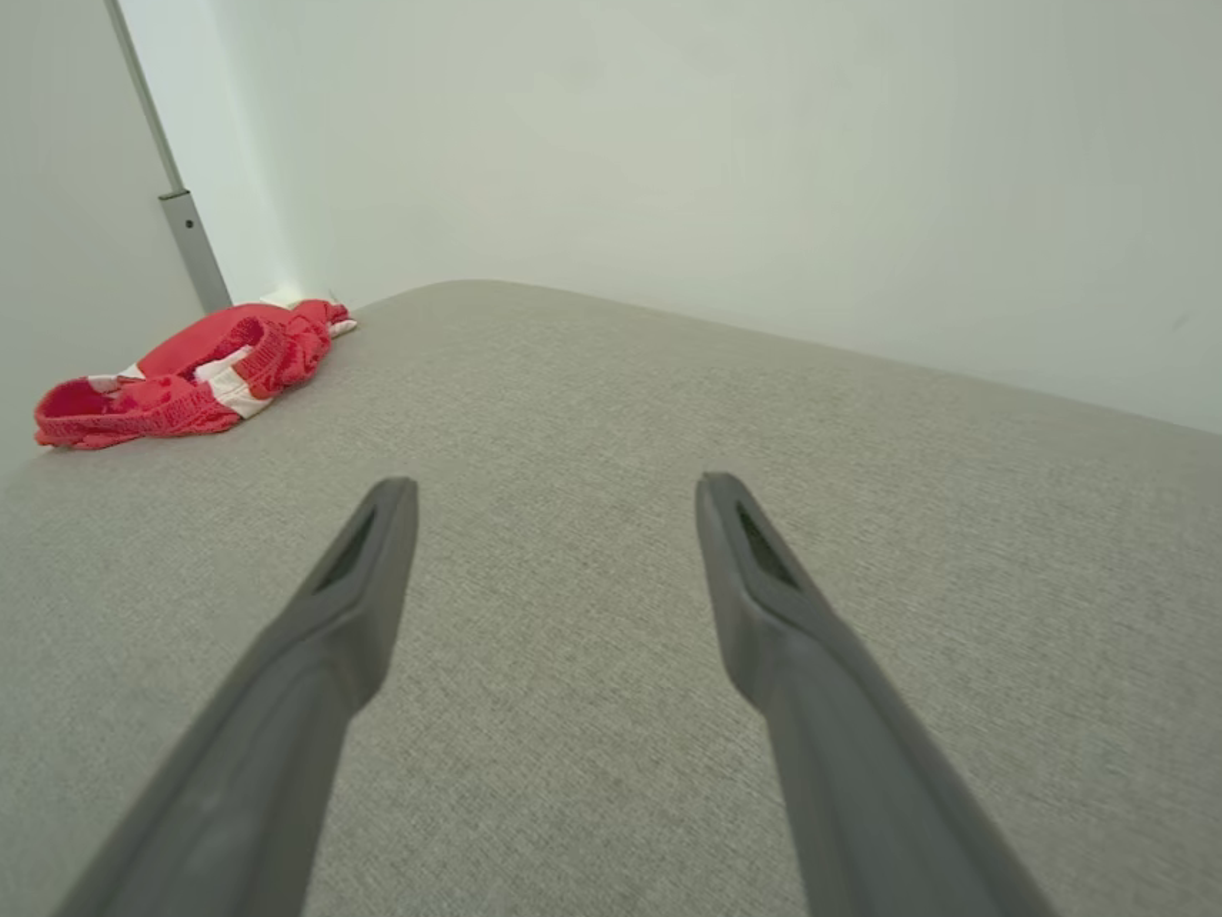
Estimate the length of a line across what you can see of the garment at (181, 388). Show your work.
Actual span: about 21.1 cm
Opposite edges: (58, 445), (347, 313)
Span in pixels = sqrt((347 - 58)^2 + (445 - 313)^2) = 318 px
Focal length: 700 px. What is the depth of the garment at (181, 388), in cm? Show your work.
Distance from the camera = focal length * actual span / span in pixels = 700 * 21.1 / 318 = 46.4 cm
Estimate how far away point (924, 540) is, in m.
0.263
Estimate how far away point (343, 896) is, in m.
0.197
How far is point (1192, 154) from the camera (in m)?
0.395
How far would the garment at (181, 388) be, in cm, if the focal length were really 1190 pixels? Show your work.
Distance from the camera = focal length * actual span / span in pixels = 1190 * 21.1 / 318 = 79.0 cm
